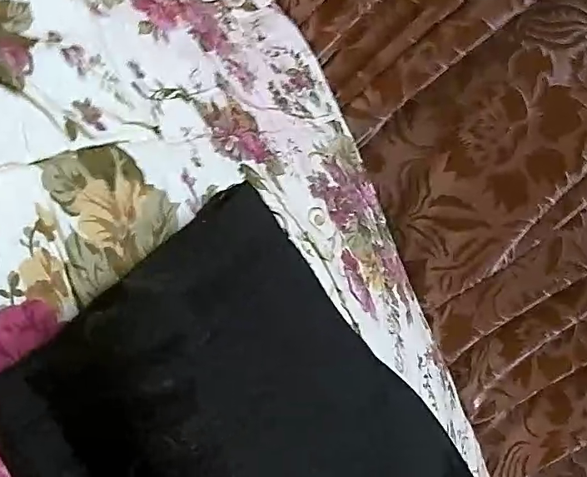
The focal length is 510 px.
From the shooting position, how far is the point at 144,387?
0.116 meters

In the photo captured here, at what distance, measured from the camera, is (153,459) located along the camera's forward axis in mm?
104

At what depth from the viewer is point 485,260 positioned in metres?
0.599

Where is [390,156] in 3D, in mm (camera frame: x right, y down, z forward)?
(125, -104, 640)

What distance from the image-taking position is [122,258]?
0.161 meters

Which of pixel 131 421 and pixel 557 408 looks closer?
pixel 131 421

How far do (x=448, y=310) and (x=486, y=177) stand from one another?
181 mm

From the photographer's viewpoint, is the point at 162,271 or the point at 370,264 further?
the point at 370,264

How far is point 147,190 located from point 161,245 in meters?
0.025

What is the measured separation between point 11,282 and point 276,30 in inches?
20.13

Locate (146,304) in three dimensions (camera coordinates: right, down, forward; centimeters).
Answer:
(-4.3, 1.9, 14.5)

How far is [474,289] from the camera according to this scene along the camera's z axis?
0.629m

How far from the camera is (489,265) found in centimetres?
59.9

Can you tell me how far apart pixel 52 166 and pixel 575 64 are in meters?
0.573

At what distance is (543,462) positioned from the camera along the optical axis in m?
0.601

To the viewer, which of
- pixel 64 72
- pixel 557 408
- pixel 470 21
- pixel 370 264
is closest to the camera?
pixel 64 72

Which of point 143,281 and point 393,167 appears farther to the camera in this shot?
point 393,167

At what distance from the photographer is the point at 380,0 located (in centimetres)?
55.7

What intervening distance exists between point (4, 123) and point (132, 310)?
0.227 feet

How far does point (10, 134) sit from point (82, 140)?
37 millimetres

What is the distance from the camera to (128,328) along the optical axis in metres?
0.130

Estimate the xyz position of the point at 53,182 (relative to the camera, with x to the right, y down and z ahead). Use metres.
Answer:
(-0.073, -0.019, 0.145)

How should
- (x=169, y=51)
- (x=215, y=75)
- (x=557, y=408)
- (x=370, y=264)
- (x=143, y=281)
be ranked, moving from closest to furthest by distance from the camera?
(x=143, y=281), (x=169, y=51), (x=215, y=75), (x=370, y=264), (x=557, y=408)
